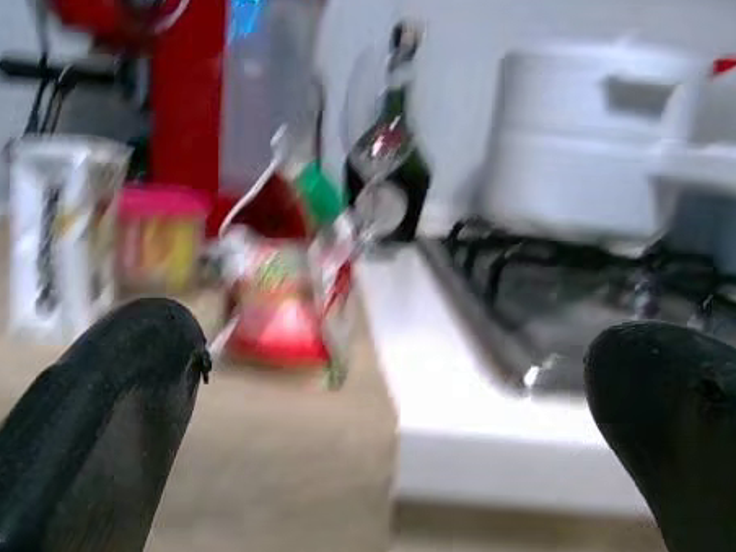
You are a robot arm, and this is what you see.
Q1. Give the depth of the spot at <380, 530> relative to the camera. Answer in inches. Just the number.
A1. 11.3

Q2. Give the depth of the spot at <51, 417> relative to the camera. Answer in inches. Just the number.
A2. 2.5

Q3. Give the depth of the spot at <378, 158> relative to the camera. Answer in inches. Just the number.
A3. 26.2

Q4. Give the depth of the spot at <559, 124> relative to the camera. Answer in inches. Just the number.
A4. 23.2

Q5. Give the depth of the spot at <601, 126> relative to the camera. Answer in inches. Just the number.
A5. 22.7

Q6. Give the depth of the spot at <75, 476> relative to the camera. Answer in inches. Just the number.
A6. 2.3

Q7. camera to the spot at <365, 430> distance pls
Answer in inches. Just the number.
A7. 11.3

